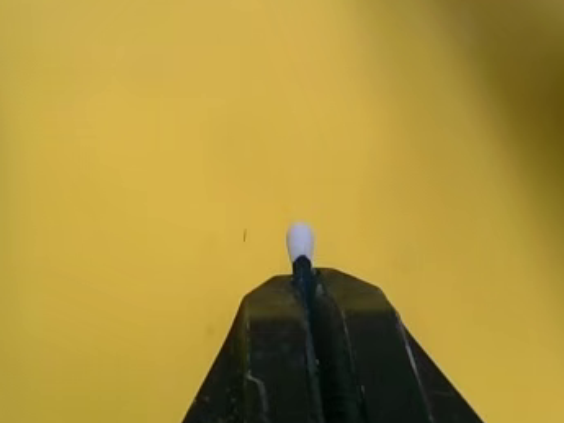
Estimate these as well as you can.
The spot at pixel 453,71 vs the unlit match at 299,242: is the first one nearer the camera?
no
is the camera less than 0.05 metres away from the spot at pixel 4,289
no
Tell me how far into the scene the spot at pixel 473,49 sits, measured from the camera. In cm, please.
Depth: 16.3 centimetres.
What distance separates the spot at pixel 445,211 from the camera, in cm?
Roughly 14.3 centimetres.
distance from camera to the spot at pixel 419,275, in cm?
Roughly 13.6 centimetres.
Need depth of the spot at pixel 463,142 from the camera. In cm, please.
I'd estimate 15.1 centimetres.
